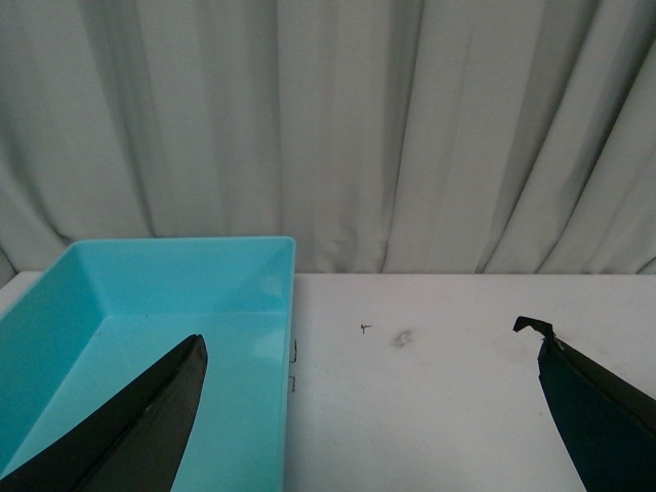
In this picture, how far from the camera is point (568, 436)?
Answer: 8.8 cm
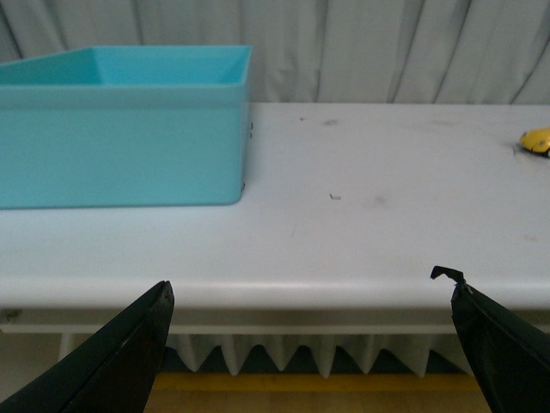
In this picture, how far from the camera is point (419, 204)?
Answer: 36.5 cm
